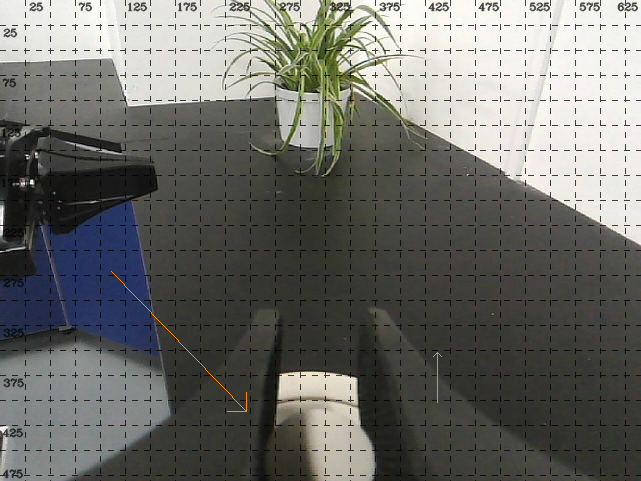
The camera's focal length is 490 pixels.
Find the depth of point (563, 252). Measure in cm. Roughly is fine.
Roughly 78 cm.
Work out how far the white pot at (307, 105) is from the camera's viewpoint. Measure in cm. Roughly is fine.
Roughly 105 cm.
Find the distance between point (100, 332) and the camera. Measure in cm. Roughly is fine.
Roughly 154 cm.
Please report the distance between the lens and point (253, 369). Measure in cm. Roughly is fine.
Roughly 9 cm.
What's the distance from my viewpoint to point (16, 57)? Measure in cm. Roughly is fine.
Roughly 181 cm.
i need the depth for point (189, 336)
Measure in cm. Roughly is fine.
Roughly 57 cm.
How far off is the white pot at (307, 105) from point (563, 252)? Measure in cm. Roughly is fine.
Roughly 57 cm.
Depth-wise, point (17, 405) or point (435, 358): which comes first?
Point (435, 358).
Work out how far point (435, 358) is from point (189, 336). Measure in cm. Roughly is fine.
Roughly 28 cm.
